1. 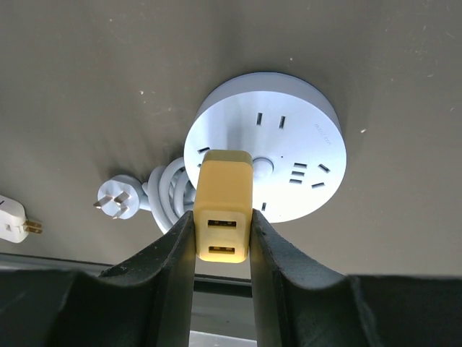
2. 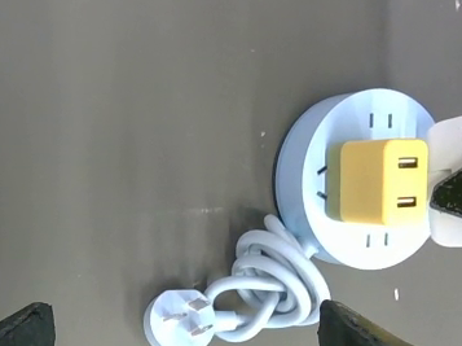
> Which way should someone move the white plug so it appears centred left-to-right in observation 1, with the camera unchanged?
Right
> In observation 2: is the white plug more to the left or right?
Right
